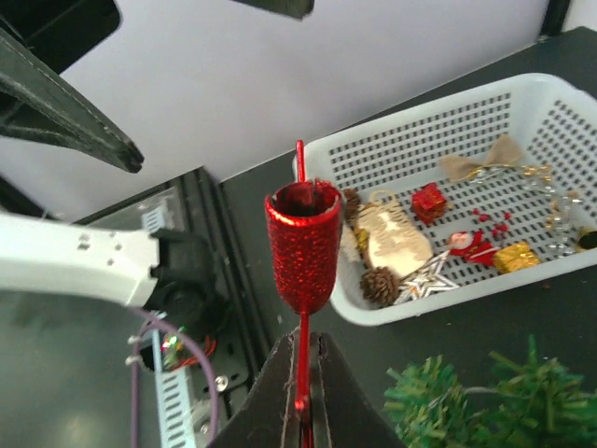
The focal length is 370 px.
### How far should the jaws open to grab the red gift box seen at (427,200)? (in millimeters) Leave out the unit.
40

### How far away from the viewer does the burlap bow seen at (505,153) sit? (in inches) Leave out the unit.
19.7

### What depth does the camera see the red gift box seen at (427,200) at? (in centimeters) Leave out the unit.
46.3

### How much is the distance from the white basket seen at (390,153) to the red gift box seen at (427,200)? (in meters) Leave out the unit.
0.086

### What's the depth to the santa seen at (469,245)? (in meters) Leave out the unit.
0.433

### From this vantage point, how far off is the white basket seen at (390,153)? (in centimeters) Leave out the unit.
50.2

